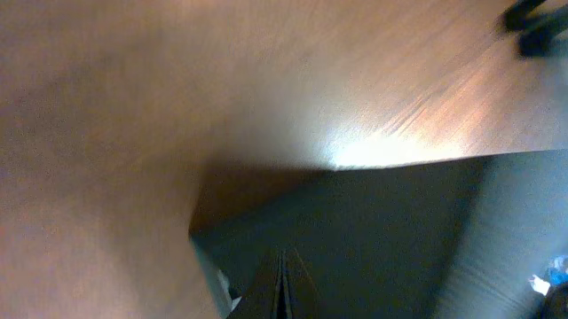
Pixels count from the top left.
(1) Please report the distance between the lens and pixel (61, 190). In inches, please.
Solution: approx. 9.6 in
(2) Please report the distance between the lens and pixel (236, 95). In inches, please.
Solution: approx. 12.5 in
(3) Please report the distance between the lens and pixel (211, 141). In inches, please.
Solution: approx. 12.0 in
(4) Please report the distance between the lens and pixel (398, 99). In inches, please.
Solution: approx. 17.2 in
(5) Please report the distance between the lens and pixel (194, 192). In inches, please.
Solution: approx. 11.6 in
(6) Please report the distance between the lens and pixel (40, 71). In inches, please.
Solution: approx. 9.4 in
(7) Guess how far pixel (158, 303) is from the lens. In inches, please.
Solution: approx. 10.9 in
